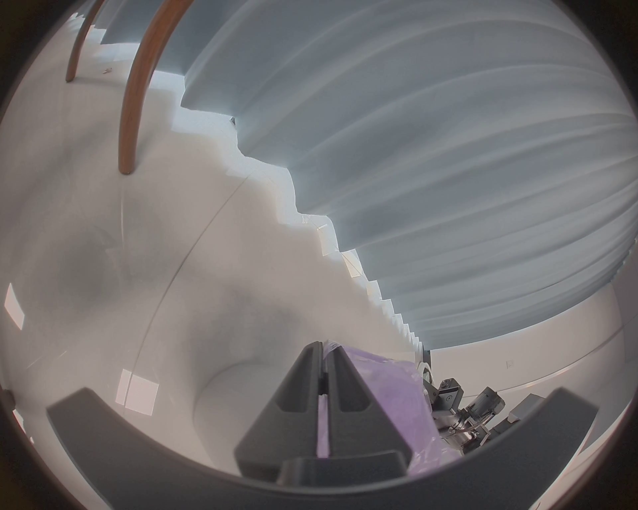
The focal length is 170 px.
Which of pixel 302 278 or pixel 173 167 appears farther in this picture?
pixel 302 278

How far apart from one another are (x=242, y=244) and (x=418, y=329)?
4.320ft

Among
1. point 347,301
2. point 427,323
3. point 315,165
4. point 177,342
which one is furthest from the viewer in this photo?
point 427,323

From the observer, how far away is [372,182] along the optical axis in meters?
0.353

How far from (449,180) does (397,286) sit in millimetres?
500

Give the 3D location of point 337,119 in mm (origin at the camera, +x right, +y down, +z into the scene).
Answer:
(40, -290, 307)

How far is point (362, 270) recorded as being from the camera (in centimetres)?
73.7

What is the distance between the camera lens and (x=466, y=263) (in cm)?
54.0

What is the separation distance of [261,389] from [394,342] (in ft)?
2.870

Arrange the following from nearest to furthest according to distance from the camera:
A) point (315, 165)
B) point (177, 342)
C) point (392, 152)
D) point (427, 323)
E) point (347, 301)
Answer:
1. point (177, 342)
2. point (392, 152)
3. point (315, 165)
4. point (347, 301)
5. point (427, 323)

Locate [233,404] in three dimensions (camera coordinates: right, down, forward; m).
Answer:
(-0.129, 0.225, 0.191)

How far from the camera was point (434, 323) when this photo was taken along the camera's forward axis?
0.979 metres

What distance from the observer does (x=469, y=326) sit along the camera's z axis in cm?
97.7

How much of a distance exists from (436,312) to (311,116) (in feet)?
3.583

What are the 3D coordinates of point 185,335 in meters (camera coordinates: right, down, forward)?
(-0.188, 0.113, 0.191)

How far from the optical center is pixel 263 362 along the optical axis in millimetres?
278

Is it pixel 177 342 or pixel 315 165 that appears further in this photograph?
pixel 315 165

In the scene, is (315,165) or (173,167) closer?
(173,167)

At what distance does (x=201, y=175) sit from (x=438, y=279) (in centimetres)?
86.0

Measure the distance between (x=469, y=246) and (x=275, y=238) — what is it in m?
0.631

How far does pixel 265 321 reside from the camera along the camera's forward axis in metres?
0.311

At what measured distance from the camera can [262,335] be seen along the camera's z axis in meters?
0.295

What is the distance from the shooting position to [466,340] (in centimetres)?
121.4
